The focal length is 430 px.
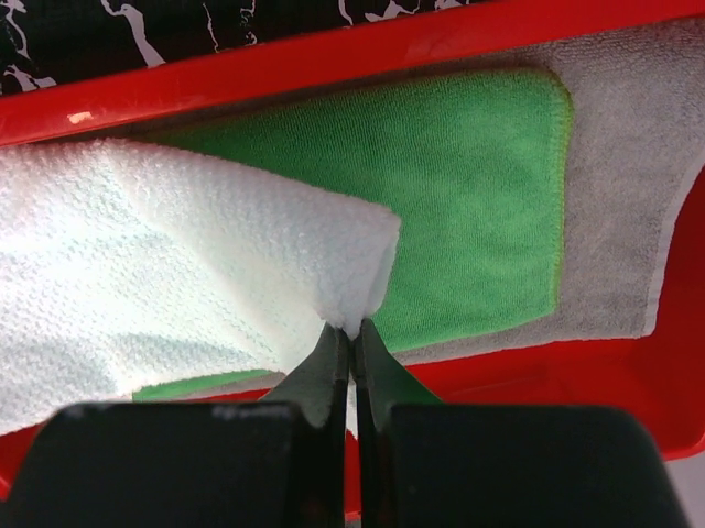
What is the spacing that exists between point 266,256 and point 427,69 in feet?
0.323

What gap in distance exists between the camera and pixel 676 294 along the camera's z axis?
0.263 m

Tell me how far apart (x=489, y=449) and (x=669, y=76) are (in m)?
0.215

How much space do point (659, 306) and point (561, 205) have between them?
136mm

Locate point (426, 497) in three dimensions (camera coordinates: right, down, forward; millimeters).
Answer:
(5, 16, 30)

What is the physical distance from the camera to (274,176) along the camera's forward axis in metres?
0.145

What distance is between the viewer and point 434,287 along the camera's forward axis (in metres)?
0.228

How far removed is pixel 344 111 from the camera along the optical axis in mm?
172

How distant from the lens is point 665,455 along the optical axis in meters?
0.286

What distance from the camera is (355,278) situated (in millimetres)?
136

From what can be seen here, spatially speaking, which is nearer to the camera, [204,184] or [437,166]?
[204,184]

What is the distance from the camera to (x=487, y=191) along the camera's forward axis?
19.7 cm

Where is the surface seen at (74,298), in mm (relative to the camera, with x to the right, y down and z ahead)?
(-126, 13, 191)

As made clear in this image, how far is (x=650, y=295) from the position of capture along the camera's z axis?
0.257 meters

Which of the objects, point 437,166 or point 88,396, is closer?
point 437,166

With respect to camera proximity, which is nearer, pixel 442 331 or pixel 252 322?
pixel 252 322

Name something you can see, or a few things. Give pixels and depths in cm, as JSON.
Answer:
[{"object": "green towel", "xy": [463, 198], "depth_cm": 19.8}]

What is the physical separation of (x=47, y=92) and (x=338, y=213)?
95 mm
